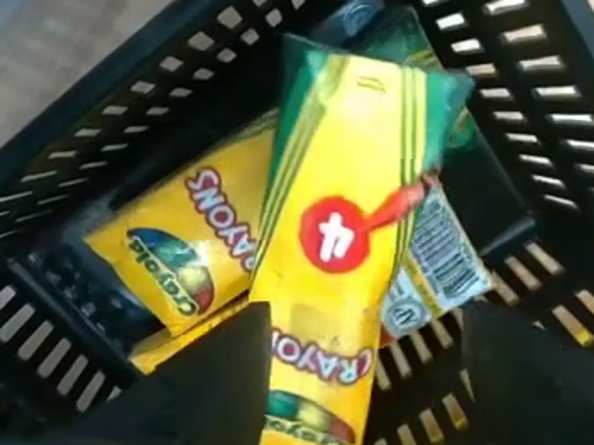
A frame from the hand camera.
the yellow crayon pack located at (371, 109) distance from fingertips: 41 mm
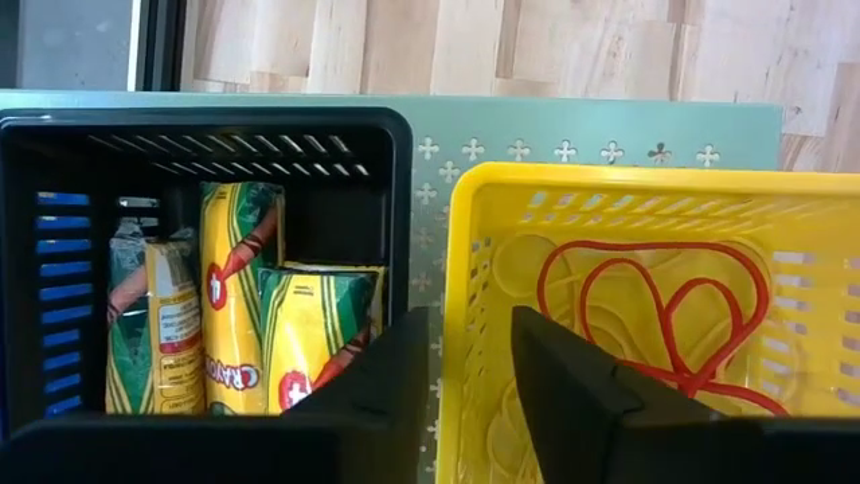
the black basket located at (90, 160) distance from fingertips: 149 mm
